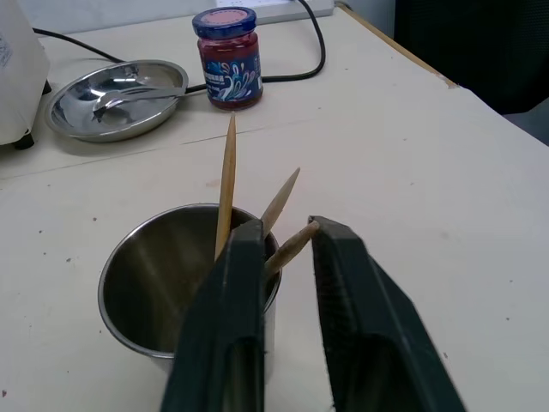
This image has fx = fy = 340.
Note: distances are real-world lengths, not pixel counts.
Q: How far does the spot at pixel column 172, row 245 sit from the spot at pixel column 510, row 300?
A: ~0.187 metres
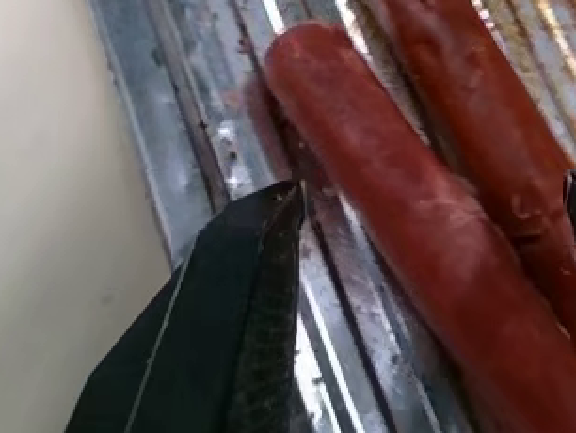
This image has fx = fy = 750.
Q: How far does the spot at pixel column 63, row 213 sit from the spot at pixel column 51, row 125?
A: ~0.016 metres
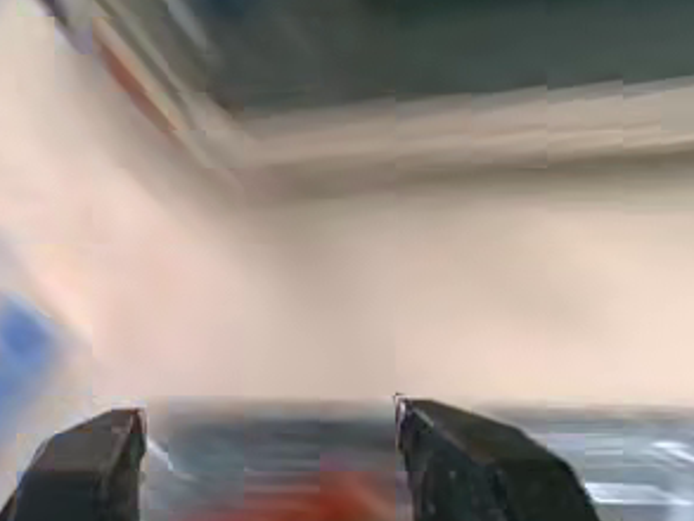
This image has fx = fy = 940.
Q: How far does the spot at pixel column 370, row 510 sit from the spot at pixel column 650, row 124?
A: ~0.155 metres
